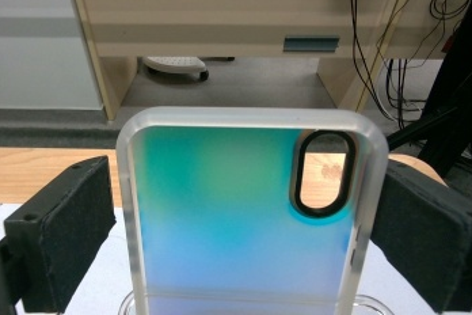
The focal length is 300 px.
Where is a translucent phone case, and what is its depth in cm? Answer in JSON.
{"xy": [240, 213], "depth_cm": 9.0}
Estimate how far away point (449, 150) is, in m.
1.04
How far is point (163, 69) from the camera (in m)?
1.74
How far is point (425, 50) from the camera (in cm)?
117.0
